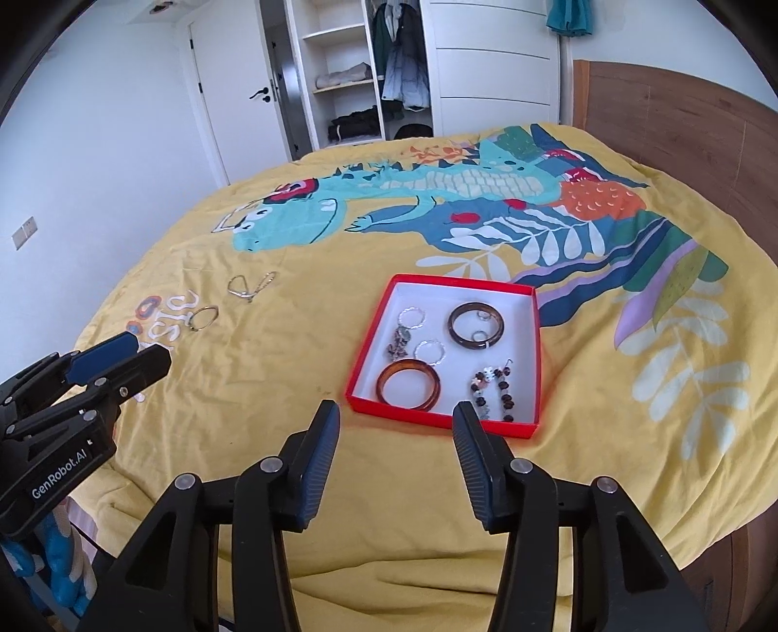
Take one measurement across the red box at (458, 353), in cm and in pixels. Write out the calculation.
Physical span ≈ 21.4 cm
Edges: (364, 341), (540, 364)
Span in pixels = √((540 - 364)² + (364 - 341)²) = 177 px
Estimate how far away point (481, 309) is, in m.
0.408
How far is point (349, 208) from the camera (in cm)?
69.3
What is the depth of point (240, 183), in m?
1.140
